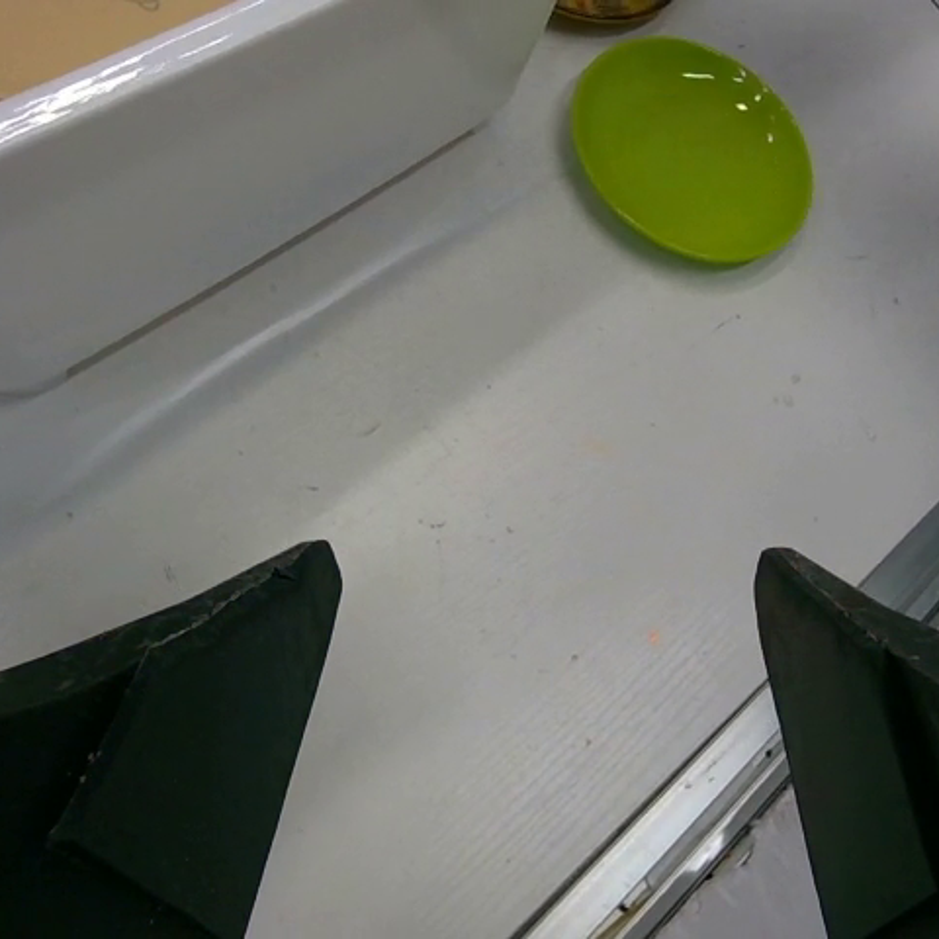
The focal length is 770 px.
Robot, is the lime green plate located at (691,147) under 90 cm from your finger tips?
Yep.
